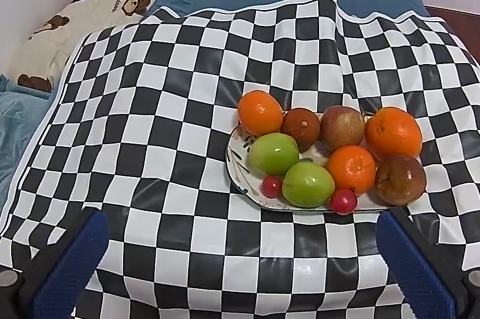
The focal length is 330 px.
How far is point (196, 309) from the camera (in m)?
0.339
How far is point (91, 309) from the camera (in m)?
0.337
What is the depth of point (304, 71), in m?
0.491
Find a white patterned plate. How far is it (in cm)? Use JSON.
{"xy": [239, 165], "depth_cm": 42.1}
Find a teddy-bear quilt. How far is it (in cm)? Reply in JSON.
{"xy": [101, 3], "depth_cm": 121.8}
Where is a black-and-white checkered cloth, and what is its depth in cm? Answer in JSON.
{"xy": [186, 98], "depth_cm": 46.1}
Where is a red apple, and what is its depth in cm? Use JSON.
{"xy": [342, 127], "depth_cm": 40.5}
